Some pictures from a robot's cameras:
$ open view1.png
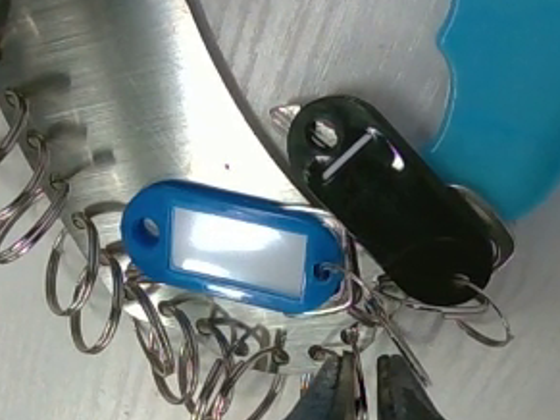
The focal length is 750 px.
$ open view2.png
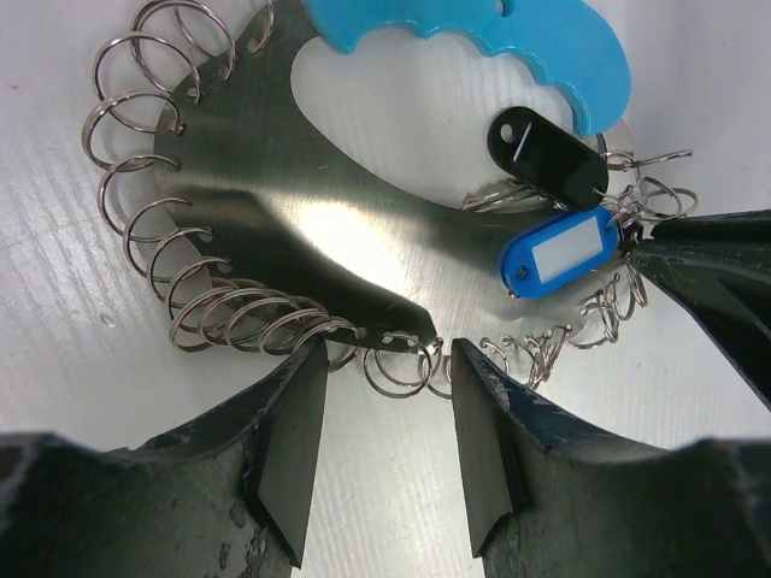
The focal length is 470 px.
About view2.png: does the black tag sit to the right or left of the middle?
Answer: right
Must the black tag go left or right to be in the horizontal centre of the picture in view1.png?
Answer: left
